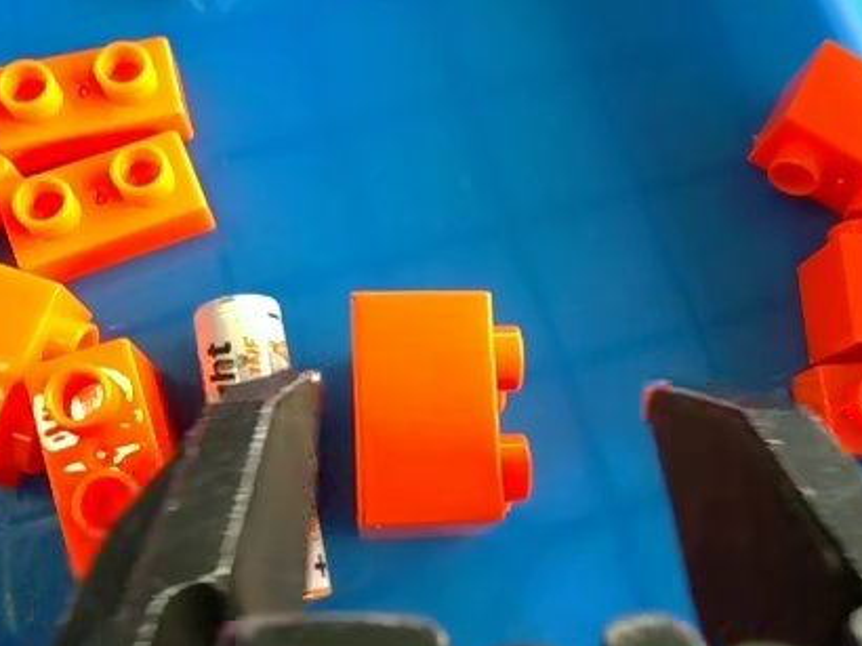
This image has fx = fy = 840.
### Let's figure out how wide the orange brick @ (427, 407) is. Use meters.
0.019 meters

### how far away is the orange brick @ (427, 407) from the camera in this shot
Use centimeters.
10.4 centimeters

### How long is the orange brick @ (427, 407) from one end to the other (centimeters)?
3.1 centimeters

